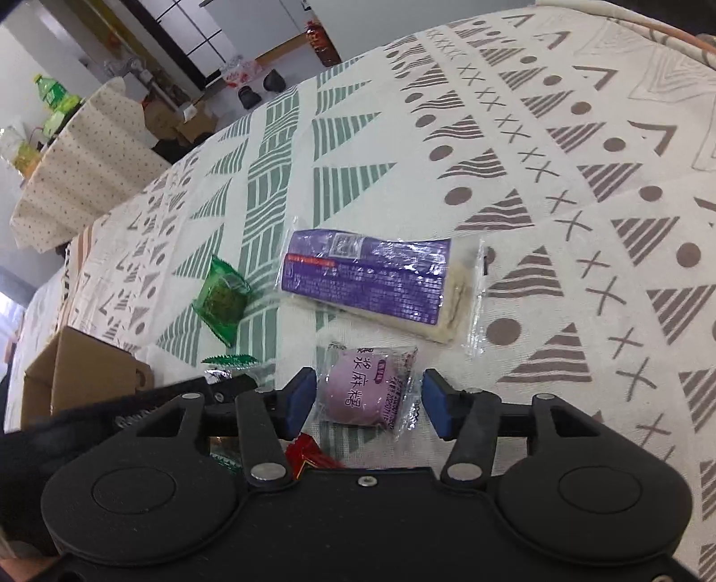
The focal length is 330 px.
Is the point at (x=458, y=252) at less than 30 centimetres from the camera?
Yes
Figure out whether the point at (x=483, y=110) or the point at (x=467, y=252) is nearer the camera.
That would be the point at (x=467, y=252).
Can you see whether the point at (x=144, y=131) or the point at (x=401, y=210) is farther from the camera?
My answer is the point at (x=144, y=131).
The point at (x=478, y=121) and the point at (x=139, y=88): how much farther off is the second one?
I'd say 169.0 centimetres.
